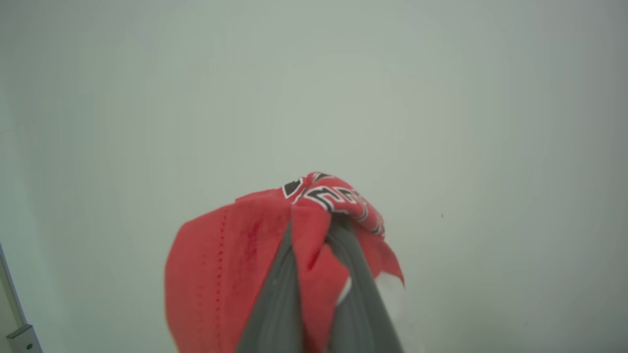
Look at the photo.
By my estimate, the spot at pixel (215, 73) is 477 mm from the camera.
Looking through the camera, the spot at pixel (485, 77) is about 428 mm away.
Between the spot at pixel (571, 90) and the spot at pixel (112, 204), the more distant from the lens is the spot at pixel (112, 204).
